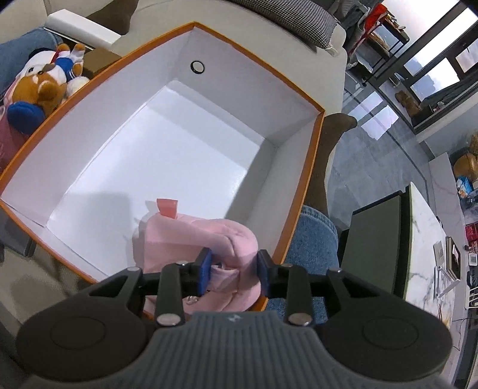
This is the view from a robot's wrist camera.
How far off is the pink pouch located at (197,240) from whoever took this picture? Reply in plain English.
Approximately 14 centimetres.
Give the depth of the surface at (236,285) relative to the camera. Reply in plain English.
It's about 13 centimetres away.
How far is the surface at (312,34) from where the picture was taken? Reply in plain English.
Maybe 52 centimetres.
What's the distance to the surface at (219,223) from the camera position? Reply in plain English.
14 centimetres.
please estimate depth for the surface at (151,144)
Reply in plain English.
About 26 centimetres.
